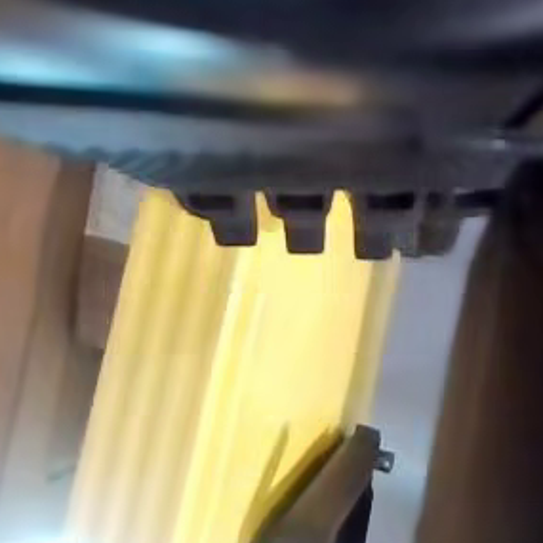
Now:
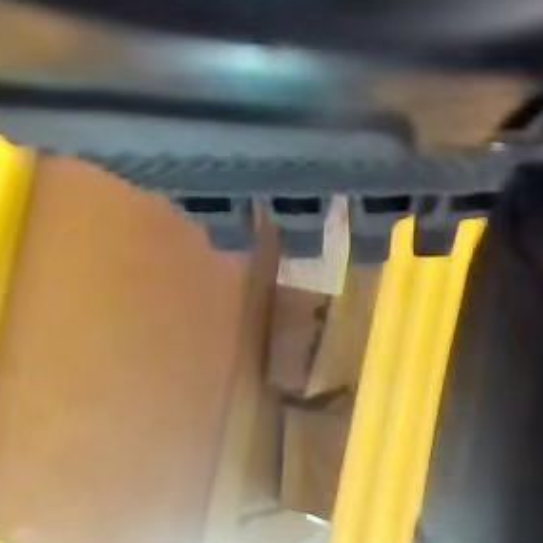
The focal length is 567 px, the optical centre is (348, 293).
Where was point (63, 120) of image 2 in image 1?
on the gripper
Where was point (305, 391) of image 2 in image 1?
hidden
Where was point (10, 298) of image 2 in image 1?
out of view
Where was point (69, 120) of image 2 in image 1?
on the gripper
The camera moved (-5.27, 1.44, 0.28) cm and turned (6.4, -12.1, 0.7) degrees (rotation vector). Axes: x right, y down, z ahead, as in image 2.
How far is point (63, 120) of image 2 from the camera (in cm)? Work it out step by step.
In image 1: it moves with the camera, so can't triangulate
Estimated depth: about 5.6 cm
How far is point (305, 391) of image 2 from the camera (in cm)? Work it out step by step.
In image 1: hidden, so can't triangulate
Estimated depth: about 49.7 cm
